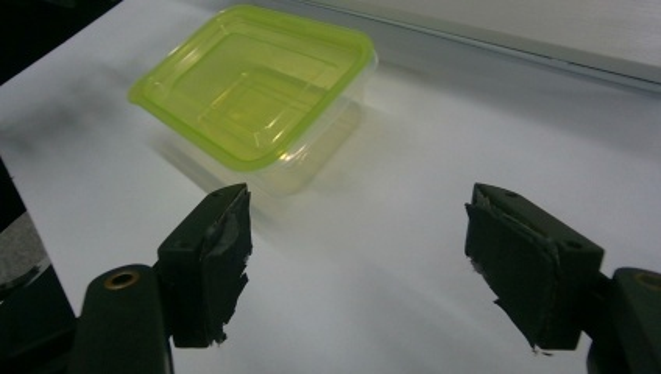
Q1. If you measured from the camera, would the container near (258, 81) or the spot at pixel (301, 332) be closer?
A1. the spot at pixel (301, 332)

Q2. what's the real distance the container near (258, 81) to the spot at pixel (281, 70)
Answer in centimetres.
A2. 2.1 centimetres

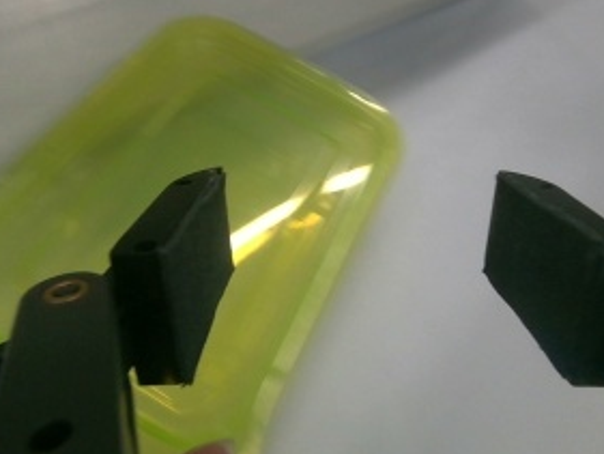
Q3. If you measured from the camera, would the spot at pixel (314, 341) or the container near (196, 140) be closer?
A3. the spot at pixel (314, 341)

Q4. what's the real distance the container near (196, 140) to the spot at pixel (314, 341)
Answer in centimetres.
A4. 11.0 centimetres

